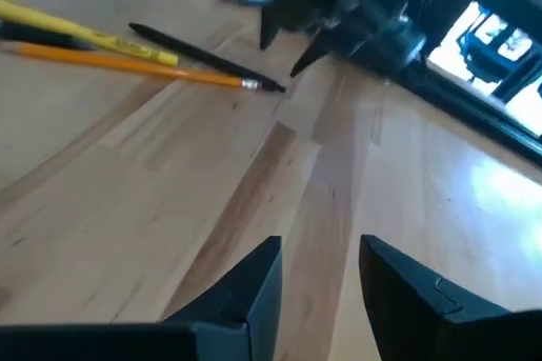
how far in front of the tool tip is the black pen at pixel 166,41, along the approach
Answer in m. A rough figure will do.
0.23
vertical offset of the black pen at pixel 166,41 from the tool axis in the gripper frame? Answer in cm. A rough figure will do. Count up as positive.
+7
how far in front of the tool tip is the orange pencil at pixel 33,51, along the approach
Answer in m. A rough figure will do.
0.15
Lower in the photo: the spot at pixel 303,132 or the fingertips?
the fingertips
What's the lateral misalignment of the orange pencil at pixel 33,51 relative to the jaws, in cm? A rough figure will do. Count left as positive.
+18
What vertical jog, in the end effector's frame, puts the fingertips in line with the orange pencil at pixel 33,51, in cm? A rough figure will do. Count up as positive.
+6
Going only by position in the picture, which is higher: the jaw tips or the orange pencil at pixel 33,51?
the orange pencil at pixel 33,51
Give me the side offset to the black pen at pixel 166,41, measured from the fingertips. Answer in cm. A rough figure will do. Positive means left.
+12
